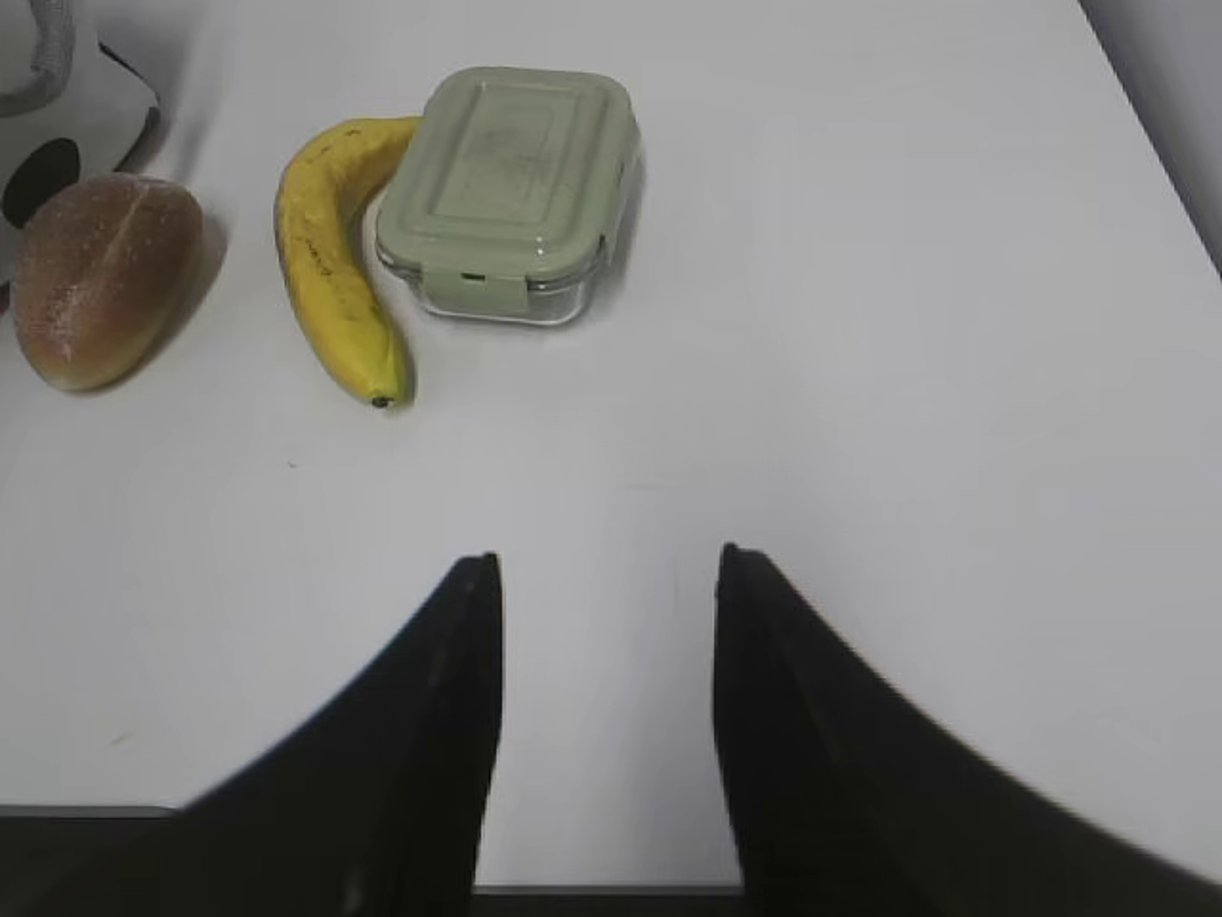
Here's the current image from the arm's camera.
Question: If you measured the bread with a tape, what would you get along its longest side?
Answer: 3.9 inches

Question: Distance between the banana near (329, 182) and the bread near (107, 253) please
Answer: 3.9 inches

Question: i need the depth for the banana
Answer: 17.3 inches

